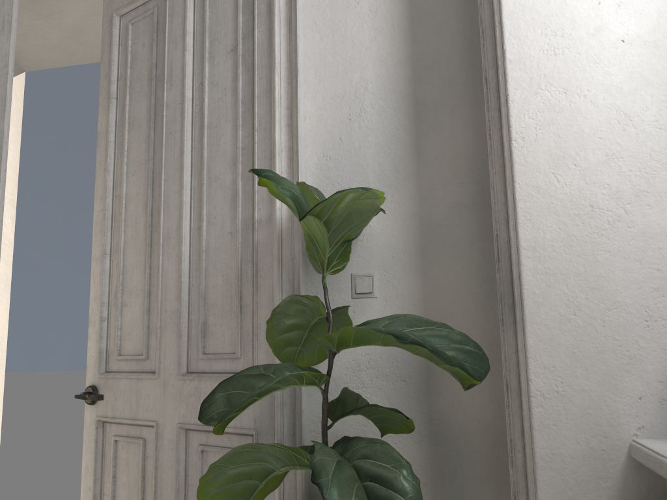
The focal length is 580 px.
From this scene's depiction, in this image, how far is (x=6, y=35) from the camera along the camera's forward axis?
7.43ft

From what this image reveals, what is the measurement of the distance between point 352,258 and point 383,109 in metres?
0.50

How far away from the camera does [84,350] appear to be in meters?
41.5

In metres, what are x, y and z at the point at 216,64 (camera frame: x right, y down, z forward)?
(-0.45, -0.73, 2.20)

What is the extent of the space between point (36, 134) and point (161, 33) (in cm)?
4155

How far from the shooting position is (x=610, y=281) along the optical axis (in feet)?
4.33

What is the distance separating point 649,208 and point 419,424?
859 mm

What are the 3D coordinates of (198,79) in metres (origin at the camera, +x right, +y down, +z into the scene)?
(-0.52, -0.68, 2.25)

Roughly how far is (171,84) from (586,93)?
158 centimetres

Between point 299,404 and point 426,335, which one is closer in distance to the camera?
point 426,335

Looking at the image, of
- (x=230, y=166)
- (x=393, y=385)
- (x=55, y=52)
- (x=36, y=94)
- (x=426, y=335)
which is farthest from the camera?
(x=36, y=94)

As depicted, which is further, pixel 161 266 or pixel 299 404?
pixel 161 266

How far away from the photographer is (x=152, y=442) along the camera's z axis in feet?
7.06

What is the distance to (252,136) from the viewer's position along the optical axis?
6.69 feet

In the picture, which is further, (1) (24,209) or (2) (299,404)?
(1) (24,209)

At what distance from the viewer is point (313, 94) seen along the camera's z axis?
6.36 ft

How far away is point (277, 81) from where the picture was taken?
6.44 feet

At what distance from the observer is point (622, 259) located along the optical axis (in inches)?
52.1

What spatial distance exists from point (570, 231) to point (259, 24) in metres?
1.33

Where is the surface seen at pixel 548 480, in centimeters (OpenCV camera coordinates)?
(48, 50, 128)

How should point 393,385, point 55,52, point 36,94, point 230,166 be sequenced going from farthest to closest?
point 36,94 > point 55,52 > point 230,166 > point 393,385

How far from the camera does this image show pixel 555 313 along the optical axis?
1.33 meters

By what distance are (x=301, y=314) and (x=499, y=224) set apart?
1.91 feet
